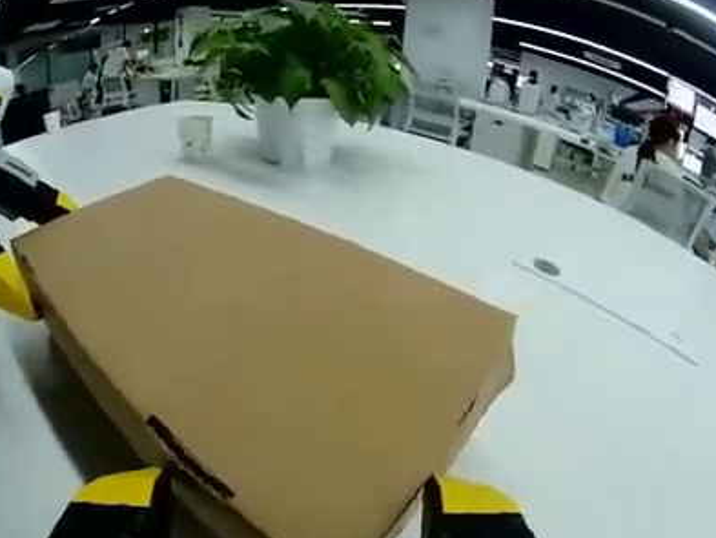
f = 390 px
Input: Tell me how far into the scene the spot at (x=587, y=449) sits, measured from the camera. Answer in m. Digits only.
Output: 0.221
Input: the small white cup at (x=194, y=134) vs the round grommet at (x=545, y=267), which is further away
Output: small white cup
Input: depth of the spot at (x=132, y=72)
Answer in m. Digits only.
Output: 4.130
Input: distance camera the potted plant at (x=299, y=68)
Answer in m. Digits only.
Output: 0.497
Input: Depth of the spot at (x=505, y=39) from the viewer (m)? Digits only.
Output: 5.311
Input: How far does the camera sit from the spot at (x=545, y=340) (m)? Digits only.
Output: 0.327
